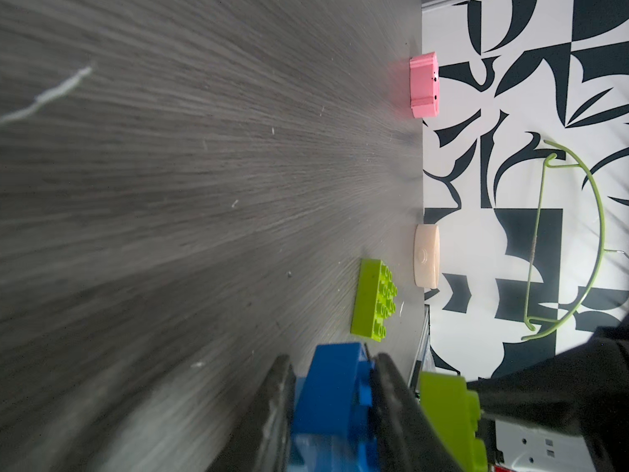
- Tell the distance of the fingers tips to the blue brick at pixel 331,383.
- 7 millimetres
